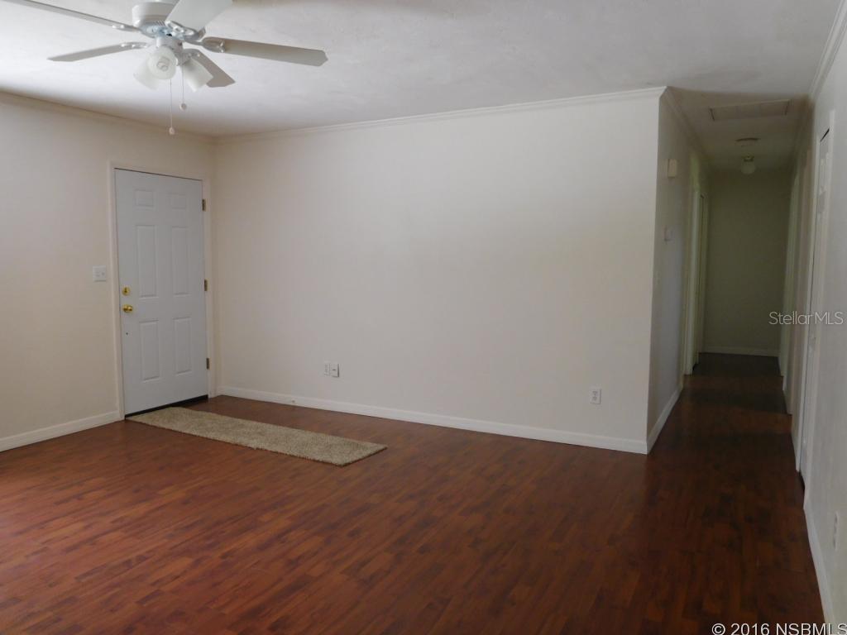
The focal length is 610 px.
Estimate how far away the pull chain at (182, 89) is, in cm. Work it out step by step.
Endpoints: (183, 71), (183, 111)
True size ≈ 17.1 cm
Size in the image = 111 - 71 = 40 px
Distance = focal length * true size / size in the image = 610 * 17.1 / 40 = 260.8 cm
